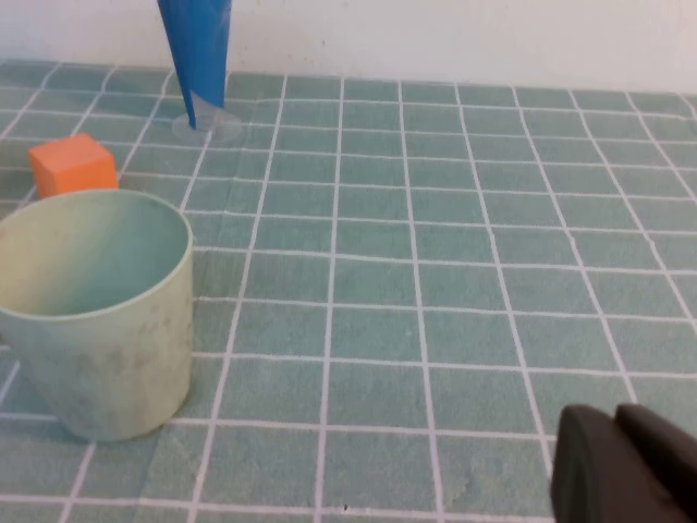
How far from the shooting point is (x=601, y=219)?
36.6cm

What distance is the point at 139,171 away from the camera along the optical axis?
378 mm

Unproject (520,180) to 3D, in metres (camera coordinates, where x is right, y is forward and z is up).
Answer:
(0.107, 0.391, 0.053)

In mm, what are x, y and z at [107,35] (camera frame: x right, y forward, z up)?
(-165, 472, 167)

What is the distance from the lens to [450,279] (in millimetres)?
322

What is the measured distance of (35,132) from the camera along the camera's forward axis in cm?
40.6

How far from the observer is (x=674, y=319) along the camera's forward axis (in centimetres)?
30.9

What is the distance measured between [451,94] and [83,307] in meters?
0.308

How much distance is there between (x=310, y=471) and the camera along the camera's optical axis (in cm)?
24.0

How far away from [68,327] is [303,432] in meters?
0.098

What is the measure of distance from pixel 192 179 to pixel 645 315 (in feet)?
0.810

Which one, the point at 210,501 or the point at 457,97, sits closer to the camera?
the point at 210,501

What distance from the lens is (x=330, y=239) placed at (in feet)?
1.119

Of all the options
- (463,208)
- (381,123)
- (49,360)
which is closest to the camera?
(49,360)

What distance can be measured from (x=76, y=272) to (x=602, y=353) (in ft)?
0.729

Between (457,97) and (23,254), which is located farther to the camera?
(457,97)

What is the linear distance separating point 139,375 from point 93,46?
13.32 inches

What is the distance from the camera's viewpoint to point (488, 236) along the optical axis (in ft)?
1.146

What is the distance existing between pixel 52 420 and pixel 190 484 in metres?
0.061

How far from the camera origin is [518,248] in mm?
343

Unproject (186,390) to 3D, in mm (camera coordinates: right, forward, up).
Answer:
(-60, 261, -48)

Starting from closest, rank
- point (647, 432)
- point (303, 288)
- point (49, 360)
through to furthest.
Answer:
1. point (647, 432)
2. point (49, 360)
3. point (303, 288)
